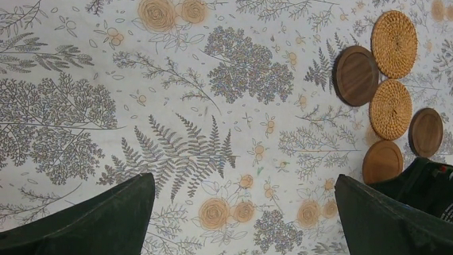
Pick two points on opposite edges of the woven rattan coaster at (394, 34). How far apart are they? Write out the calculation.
Actual span ≈ 10.5 cm
Edge pixels: (394, 11), (394, 78)
Span in pixels = 78 - 11 = 67 px
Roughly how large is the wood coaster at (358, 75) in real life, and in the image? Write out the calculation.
Actual span ≈ 8.8 cm
Edge pixels: (357, 46), (357, 106)
Span in pixels = 106 - 46 = 60 px
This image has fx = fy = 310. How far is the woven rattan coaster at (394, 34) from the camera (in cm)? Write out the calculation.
Depth = focal length * actual span / span in pixels = 310 * 10.5 / 67 = 48.6 cm
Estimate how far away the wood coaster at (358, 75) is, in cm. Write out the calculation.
Depth = focal length * actual span / span in pixels = 310 * 8.8 / 60 = 45.5 cm
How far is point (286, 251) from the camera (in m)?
0.438
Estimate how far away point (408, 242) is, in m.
0.083
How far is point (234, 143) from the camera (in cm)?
38.7
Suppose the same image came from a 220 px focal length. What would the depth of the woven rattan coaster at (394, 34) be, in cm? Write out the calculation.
Depth = focal length * actual span / span in pixels = 220 * 10.5 / 67 = 34.5 cm
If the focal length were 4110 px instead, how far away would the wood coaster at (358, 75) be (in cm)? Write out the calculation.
Depth = focal length * actual span / span in pixels = 4110 * 8.8 / 60 = 602.8 cm
